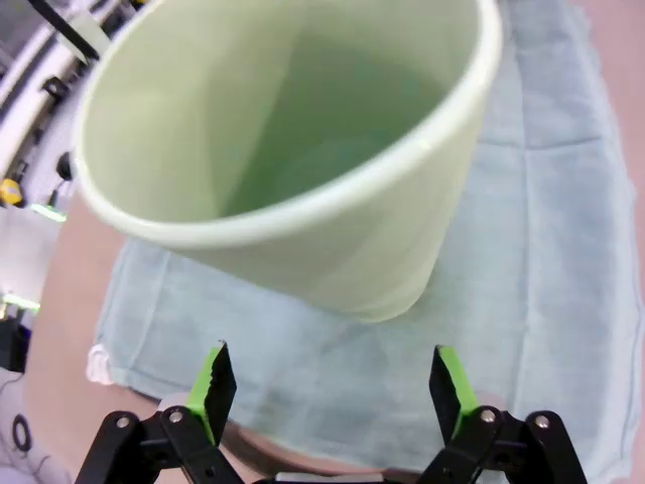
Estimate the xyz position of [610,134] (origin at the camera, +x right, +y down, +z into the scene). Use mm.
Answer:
(187, -76, 181)

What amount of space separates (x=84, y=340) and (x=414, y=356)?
25.7 cm

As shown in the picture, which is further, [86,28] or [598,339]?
[86,28]

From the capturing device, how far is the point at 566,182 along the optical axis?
0.587 ft

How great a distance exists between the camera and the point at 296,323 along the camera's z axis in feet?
0.675

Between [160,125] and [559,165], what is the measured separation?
0.211 m

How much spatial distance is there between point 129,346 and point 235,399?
0.080m

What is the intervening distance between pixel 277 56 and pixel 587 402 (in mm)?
204

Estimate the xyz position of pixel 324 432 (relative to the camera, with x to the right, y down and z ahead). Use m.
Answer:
(-0.002, 0.098, 0.180)

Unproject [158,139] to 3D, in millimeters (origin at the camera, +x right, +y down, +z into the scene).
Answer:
(-52, -34, 101)

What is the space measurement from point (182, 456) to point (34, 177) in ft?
2.725

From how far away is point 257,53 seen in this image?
0.111 metres

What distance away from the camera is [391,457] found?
6.42 inches

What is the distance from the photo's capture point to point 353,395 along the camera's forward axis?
0.608 feet

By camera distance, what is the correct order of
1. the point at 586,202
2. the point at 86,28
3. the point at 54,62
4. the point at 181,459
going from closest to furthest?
the point at 181,459 → the point at 586,202 → the point at 86,28 → the point at 54,62

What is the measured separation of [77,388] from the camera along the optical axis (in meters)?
0.238

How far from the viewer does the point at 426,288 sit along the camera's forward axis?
19.3 cm

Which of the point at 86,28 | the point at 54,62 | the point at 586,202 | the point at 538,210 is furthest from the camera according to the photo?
the point at 54,62

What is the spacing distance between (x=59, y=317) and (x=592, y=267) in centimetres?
40.0

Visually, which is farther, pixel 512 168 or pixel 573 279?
pixel 512 168

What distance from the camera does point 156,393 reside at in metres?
0.194

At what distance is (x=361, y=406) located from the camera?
18.3 centimetres
